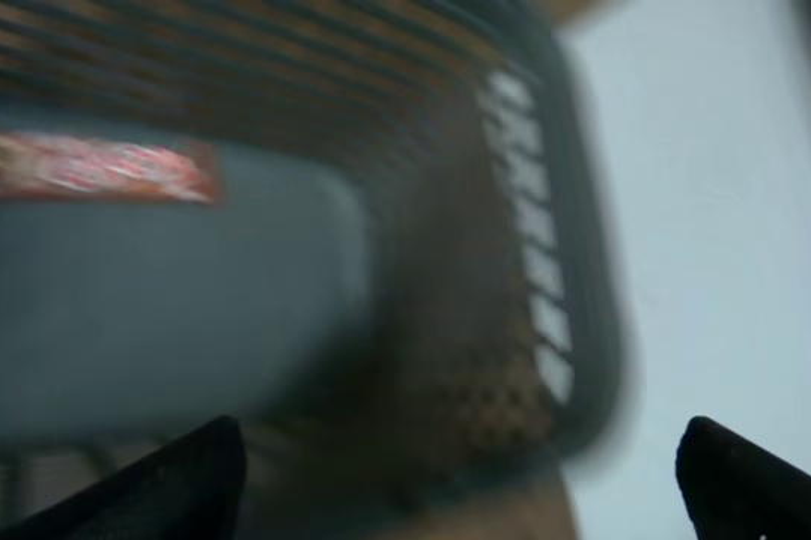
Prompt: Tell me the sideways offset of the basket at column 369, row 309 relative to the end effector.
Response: left by 0.085 metres

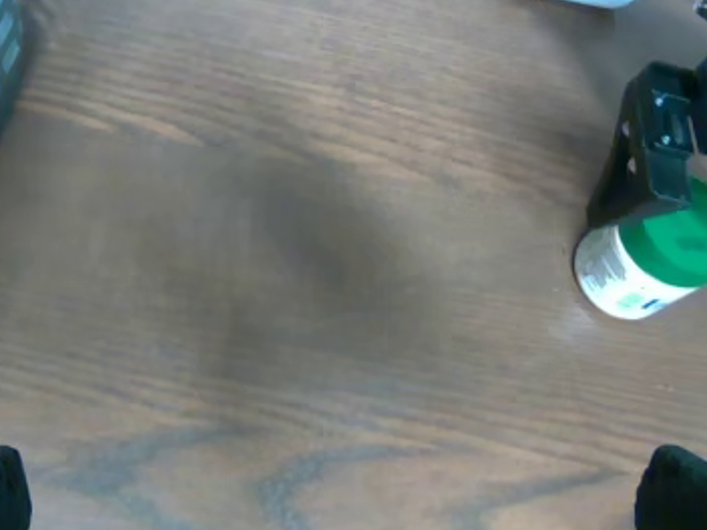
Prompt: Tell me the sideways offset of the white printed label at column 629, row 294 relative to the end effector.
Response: right by 0.183 metres

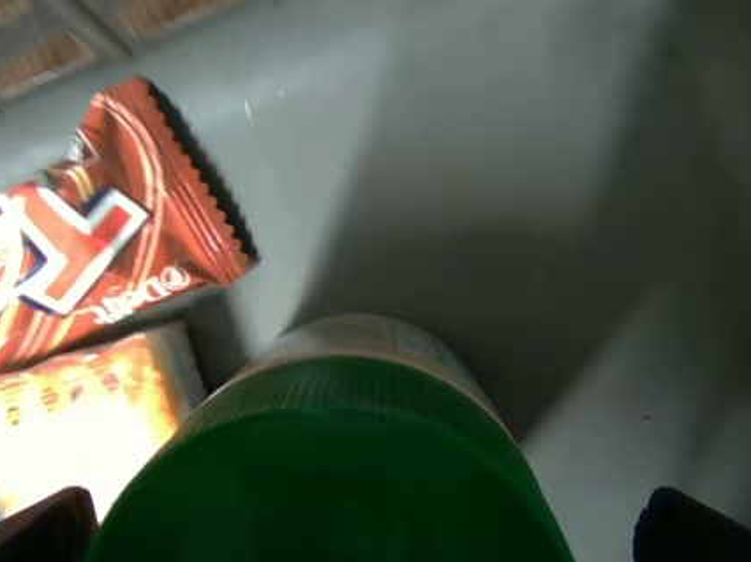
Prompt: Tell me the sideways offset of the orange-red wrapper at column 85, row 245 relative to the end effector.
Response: left by 0.061 metres

